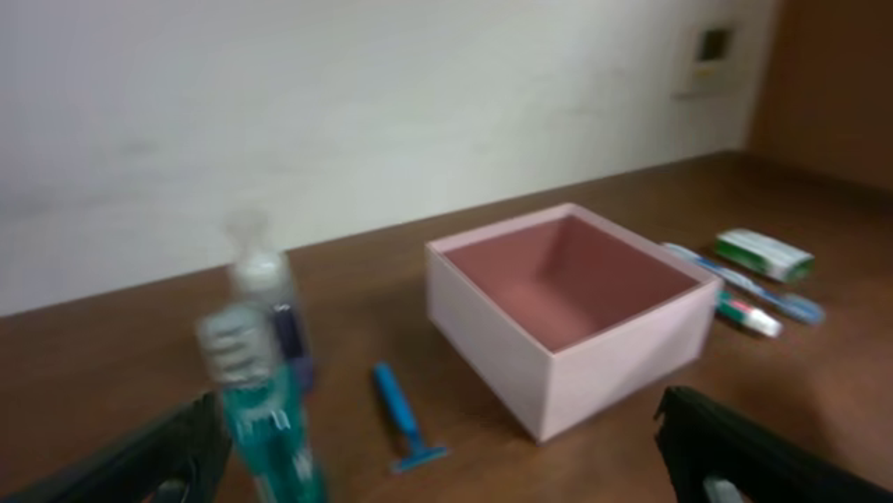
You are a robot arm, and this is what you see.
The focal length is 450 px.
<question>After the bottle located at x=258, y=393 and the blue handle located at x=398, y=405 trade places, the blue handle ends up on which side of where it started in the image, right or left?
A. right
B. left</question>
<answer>B.</answer>
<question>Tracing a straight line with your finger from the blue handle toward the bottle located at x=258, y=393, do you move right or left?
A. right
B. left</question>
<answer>B.</answer>
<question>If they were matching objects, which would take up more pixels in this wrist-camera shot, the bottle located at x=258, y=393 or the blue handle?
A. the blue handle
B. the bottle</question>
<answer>B.</answer>
